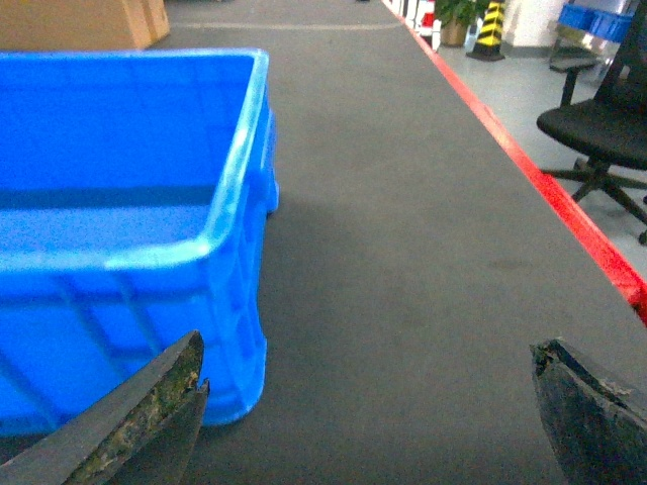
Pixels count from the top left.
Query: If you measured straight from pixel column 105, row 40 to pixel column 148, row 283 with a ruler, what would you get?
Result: 111 cm
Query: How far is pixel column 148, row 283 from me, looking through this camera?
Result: 19 cm
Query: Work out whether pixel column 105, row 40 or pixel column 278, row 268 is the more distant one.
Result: pixel column 105, row 40
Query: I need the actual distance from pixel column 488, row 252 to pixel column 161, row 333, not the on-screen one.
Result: 35 cm
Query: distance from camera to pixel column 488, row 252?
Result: 44 cm
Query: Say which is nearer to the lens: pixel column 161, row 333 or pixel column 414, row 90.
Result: pixel column 161, row 333
